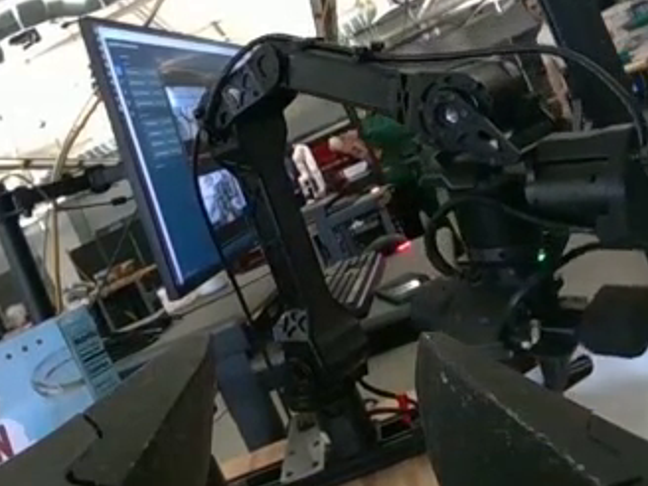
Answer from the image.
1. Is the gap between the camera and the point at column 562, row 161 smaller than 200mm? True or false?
False.
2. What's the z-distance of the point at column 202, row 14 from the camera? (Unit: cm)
414
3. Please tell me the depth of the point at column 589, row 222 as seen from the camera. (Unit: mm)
424
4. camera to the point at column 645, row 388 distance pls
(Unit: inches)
20
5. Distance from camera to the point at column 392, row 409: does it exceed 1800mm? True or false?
False.
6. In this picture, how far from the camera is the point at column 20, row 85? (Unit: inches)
175
